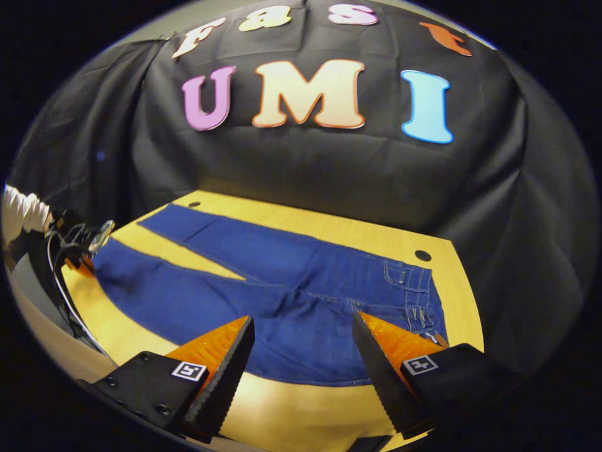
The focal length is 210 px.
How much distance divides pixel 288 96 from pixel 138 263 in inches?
26.81

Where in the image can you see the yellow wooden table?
[301,408]

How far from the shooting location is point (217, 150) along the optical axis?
0.669 metres

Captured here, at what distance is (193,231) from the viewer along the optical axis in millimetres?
532

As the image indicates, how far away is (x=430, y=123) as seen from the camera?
45.4 centimetres

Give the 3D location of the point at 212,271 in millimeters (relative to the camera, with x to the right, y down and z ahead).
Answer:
(-190, 109, 392)

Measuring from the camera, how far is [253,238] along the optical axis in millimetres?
528

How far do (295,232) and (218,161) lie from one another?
1.459ft

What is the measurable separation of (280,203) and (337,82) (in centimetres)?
52.9

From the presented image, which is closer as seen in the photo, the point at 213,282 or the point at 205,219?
the point at 213,282

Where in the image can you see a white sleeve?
[22, 213]

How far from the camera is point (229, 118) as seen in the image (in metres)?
0.596

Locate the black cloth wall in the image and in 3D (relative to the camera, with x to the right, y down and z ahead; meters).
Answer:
[339, 169], at (0.124, -0.205, 0.620)

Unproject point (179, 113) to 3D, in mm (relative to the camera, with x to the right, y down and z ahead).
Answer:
(-473, -498, 560)

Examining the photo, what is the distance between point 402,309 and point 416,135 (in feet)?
1.814

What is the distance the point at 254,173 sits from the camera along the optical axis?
0.702 meters

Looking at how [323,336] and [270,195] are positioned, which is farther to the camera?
[270,195]

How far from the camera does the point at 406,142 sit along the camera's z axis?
0.514m

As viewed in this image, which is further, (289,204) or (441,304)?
(289,204)

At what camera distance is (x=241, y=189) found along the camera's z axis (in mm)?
756
